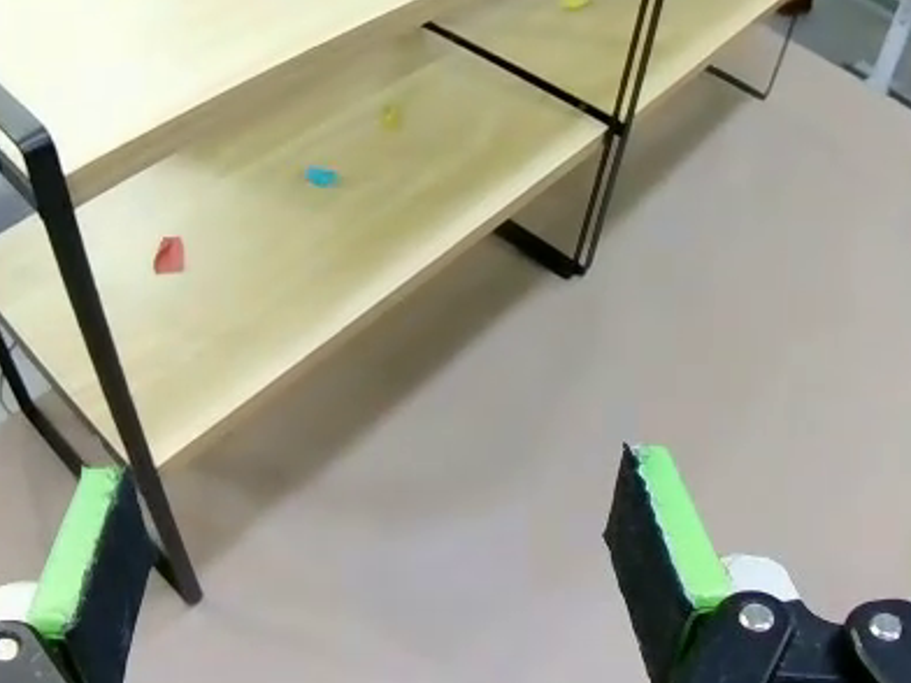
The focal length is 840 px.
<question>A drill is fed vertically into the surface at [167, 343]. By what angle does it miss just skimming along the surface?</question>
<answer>88 deg</answer>
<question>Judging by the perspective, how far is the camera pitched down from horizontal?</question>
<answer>52 deg</answer>
